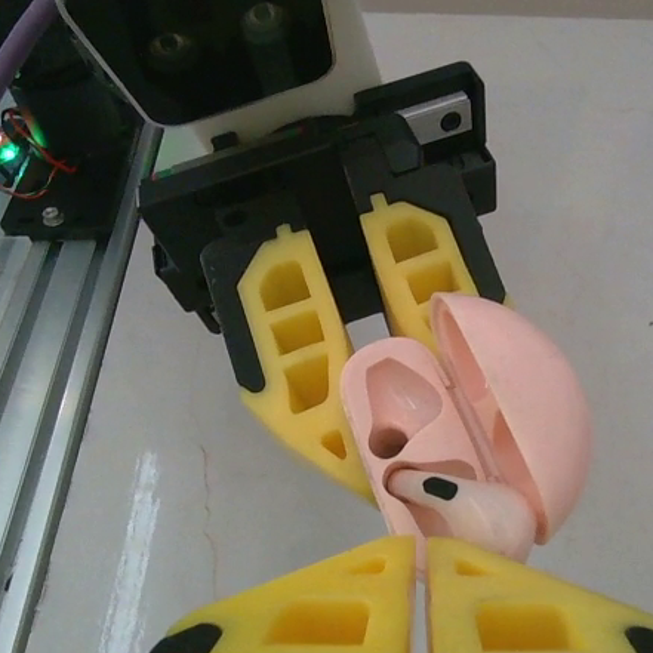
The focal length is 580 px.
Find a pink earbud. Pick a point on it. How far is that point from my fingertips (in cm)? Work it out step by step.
Where the fingertips would meet: at (421, 564), depth ≈ 9.4 cm
Pink earbud: at (490, 517), depth ≈ 9.1 cm
Ahead = object depth − fingertip depth = 9.1 − 9.4 = -0.3 cm
Right of the fingertips ≈ 1.1 cm
Down from the fingertips ≈ -0.8 cm
Total distance = √(ahead² + right² + down²) = √((-0.3)² + 1.1² + (-0.8)²) = 1.4 cm
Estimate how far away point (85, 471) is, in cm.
29.8
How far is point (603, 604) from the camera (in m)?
0.068
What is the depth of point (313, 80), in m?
0.126
